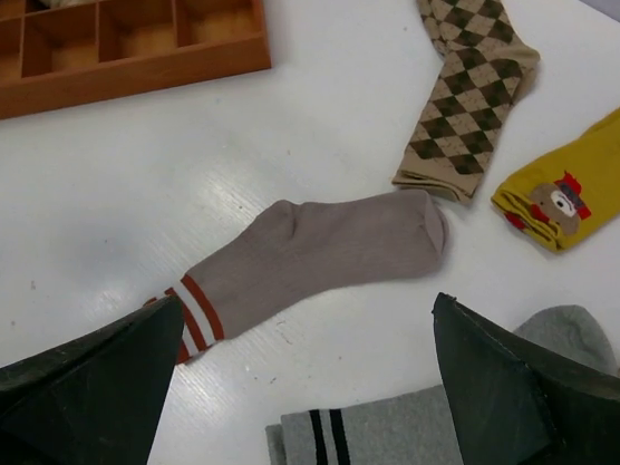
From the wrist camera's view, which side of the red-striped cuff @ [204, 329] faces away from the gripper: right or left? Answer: Left.
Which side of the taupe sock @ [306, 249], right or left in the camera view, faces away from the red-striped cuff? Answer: Right.
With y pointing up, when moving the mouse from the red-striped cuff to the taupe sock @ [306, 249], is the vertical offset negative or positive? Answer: Positive.
